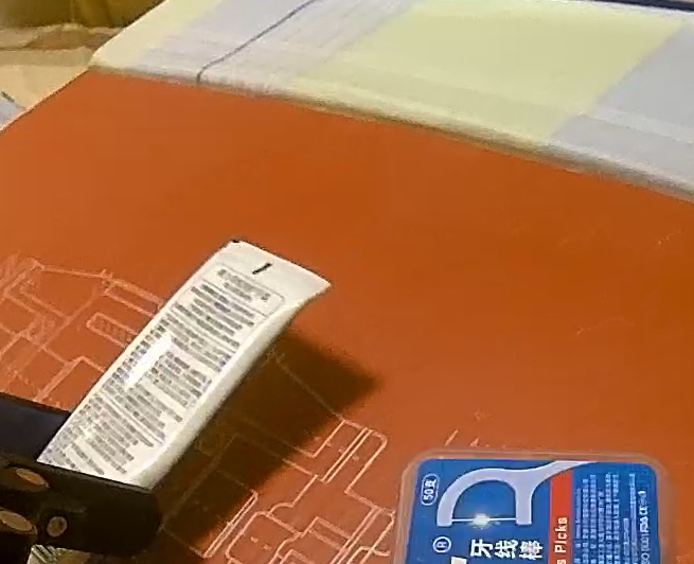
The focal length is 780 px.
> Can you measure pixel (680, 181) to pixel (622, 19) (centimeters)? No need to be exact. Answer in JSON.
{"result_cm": 15}
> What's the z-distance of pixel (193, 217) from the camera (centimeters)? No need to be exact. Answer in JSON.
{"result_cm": 34}
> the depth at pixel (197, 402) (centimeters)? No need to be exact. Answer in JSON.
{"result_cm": 21}
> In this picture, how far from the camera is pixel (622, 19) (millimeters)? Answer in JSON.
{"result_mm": 381}
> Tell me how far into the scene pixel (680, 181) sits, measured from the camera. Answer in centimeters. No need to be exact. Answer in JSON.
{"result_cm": 28}
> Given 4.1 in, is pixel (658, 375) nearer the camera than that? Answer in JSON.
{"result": false}
